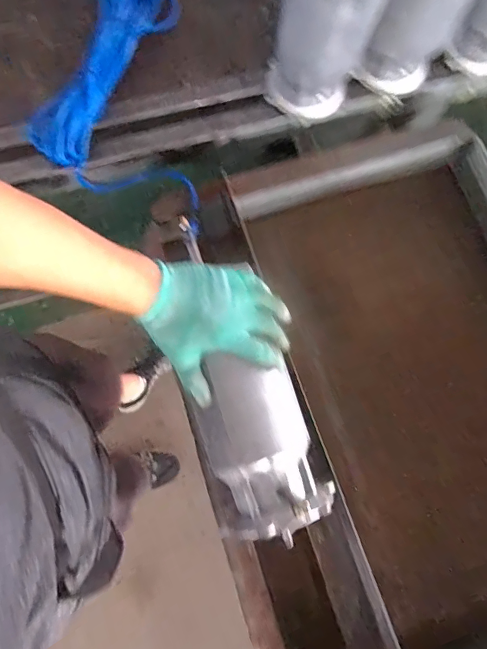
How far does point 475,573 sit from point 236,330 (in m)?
0.558

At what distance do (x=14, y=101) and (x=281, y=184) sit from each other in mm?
466

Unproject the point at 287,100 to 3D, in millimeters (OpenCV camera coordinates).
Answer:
(70, -369, 677)

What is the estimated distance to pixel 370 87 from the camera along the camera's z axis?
693 millimetres

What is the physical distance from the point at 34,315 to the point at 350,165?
1.095 m

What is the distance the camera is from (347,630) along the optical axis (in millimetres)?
592

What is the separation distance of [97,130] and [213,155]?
190mm

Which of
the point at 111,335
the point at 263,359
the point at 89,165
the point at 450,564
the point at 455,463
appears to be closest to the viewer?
the point at 263,359

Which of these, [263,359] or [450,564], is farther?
[450,564]

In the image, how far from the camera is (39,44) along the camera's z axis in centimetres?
69.7

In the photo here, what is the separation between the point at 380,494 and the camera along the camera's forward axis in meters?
0.800

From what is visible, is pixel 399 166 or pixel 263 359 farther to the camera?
pixel 399 166

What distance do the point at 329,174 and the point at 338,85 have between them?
0.147 meters

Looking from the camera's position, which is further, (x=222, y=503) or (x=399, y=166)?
(x=399, y=166)

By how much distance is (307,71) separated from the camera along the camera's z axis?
0.599m

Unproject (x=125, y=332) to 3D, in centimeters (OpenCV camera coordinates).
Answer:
(-40.2, 2.2, 141.0)

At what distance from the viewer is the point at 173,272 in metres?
0.460

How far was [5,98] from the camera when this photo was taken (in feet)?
2.189

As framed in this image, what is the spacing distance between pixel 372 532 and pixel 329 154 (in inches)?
25.12

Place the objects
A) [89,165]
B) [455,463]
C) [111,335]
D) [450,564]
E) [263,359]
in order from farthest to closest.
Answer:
[111,335] > [455,463] > [450,564] > [89,165] > [263,359]

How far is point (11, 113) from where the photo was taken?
0.665 metres

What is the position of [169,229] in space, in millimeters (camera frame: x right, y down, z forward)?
(-118, -151, 652)

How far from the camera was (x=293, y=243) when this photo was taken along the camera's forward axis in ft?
2.768
